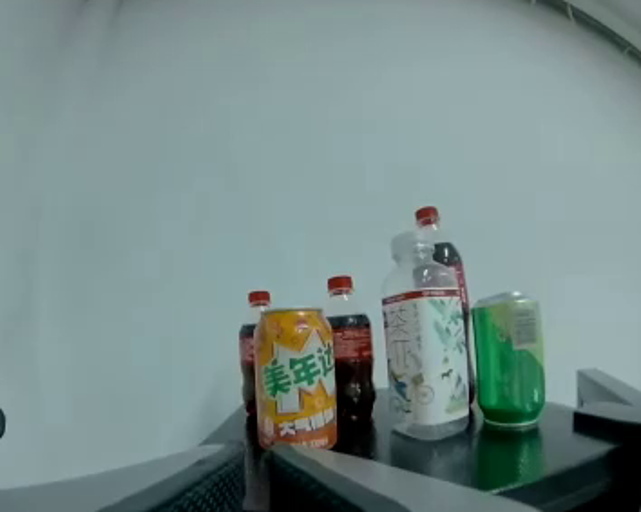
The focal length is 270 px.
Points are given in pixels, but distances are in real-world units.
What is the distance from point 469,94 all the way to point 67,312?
124.1cm

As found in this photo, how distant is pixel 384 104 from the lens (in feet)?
2.355

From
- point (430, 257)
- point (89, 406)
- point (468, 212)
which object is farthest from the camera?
point (468, 212)

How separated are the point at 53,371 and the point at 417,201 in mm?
940

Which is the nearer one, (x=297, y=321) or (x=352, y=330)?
(x=297, y=321)

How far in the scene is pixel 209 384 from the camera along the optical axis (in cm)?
47.0

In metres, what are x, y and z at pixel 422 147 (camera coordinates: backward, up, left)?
(-0.687, 0.270, -0.257)

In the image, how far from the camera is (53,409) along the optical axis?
1.234ft

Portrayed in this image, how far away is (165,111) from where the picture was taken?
64.1 centimetres

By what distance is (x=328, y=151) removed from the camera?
25.59 inches

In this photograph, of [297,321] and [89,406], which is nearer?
[297,321]

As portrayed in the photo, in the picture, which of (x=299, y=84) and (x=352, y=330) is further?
(x=299, y=84)

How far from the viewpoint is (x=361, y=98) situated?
0.714 metres

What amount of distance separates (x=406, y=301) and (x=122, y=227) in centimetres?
61.5

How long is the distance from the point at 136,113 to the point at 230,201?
0.420 m

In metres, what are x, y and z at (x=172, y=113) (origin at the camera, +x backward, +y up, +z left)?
(-0.641, 0.400, 0.368)

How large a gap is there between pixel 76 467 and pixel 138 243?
1.877 feet

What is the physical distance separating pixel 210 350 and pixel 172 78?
77.4cm

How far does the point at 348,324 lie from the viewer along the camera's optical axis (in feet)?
0.938

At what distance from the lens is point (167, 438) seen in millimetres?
421

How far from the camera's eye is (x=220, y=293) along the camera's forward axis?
0.525 meters

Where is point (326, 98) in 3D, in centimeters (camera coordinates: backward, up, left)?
(-70.2, 41.0, -3.0)

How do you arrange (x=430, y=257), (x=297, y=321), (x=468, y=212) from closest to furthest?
(x=297, y=321)
(x=430, y=257)
(x=468, y=212)
